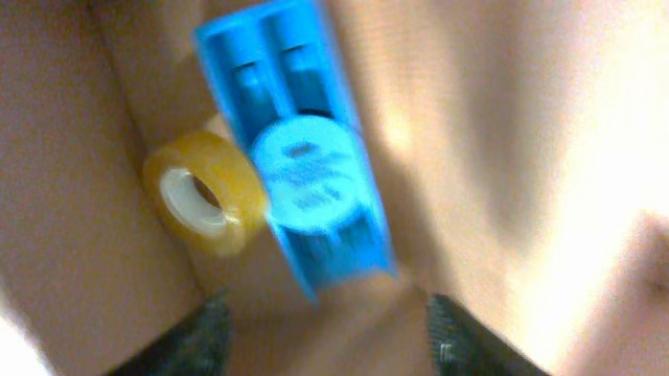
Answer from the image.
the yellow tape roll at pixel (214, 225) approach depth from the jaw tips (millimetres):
69
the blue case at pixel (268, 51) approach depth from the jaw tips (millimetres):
87
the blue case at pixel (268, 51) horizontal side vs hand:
left
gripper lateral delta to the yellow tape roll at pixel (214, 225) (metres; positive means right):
-0.057
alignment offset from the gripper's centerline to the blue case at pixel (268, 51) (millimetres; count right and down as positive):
[-28, -63]
